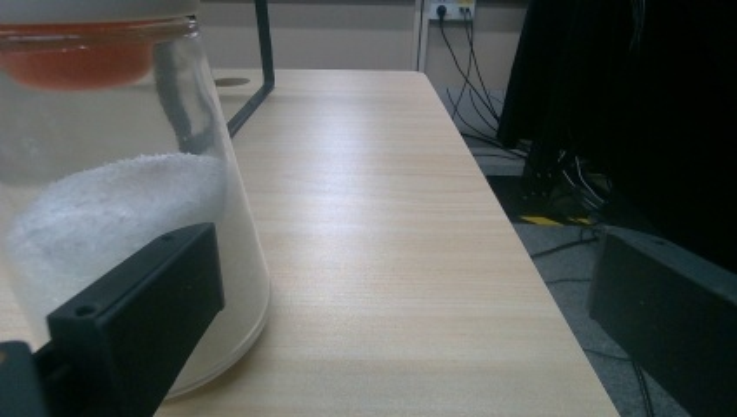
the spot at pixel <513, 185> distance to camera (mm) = 1561
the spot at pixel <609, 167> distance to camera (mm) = 1233
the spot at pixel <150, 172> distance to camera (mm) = 89
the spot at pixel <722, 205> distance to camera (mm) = 919
